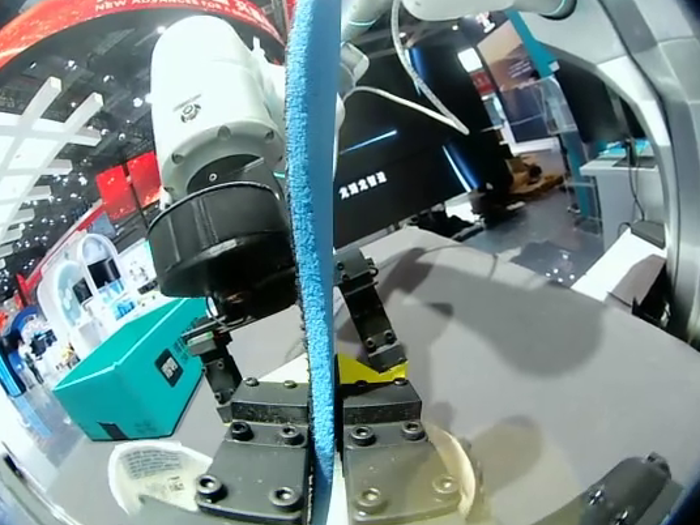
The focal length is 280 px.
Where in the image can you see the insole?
(315, 203)

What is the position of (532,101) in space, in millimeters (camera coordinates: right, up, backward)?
(3312, 2815, -3505)

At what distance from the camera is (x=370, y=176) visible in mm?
2163

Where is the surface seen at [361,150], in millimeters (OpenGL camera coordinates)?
(94, 886, -2078)

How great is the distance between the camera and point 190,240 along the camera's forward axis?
91 millimetres

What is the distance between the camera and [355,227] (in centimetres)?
229.2

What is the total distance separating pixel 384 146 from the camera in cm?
210.1

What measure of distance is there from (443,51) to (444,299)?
8.542ft

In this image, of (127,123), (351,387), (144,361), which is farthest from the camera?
(127,123)

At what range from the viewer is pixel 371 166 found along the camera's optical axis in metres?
2.14

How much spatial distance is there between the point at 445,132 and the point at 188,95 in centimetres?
245.6

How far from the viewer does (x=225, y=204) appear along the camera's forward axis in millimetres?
98

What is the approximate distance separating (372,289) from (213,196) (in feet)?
0.34

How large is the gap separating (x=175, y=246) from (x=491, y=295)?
15.30 inches

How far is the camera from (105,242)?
12.804 feet

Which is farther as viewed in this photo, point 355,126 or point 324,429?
point 355,126

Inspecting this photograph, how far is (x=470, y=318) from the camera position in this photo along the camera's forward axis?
0.34 meters

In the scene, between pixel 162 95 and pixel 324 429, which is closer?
pixel 324 429
